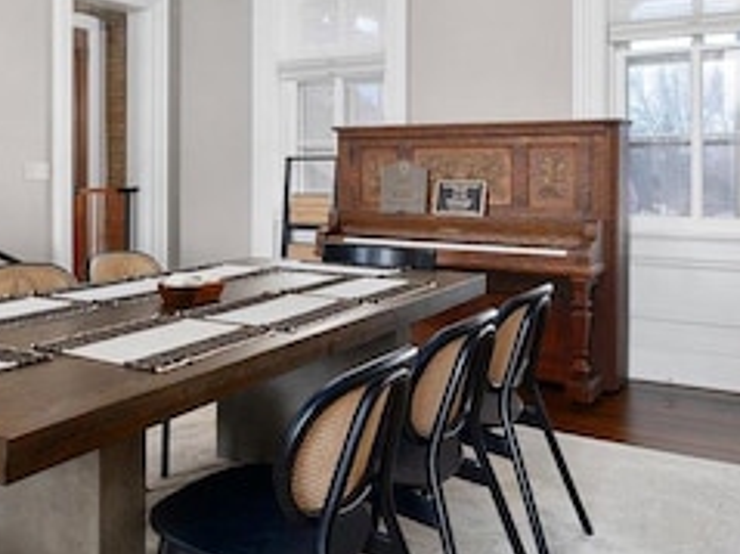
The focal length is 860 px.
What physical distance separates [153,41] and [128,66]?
0.27 metres

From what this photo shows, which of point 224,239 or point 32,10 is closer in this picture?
point 32,10

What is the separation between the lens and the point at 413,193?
16.2ft

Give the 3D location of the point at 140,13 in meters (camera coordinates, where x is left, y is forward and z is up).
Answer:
(1.64, 5.79, 1.88)

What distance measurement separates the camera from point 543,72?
5.01 metres

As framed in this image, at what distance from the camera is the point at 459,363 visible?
81.3 inches

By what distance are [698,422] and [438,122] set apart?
209cm

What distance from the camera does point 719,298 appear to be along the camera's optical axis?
4.86 meters

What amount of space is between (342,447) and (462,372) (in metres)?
0.55

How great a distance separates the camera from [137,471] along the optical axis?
180cm

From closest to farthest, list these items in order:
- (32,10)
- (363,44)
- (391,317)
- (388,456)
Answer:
1. (388,456)
2. (391,317)
3. (32,10)
4. (363,44)

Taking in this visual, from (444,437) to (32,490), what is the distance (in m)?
0.98

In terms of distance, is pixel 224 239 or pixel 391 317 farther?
pixel 224 239

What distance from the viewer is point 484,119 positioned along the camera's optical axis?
203 inches

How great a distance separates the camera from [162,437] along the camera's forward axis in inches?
132

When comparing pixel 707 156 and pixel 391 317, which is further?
pixel 707 156

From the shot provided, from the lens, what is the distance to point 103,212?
6403mm

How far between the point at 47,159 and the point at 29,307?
113 inches

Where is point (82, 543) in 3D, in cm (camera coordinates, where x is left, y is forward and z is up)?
(59, 173, -54)

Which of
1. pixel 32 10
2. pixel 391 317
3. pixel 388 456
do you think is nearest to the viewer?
pixel 388 456

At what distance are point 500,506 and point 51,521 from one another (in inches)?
46.5

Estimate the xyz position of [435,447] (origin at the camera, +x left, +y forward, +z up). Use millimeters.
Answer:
(-123, 2046, -372)

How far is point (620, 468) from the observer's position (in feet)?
11.7
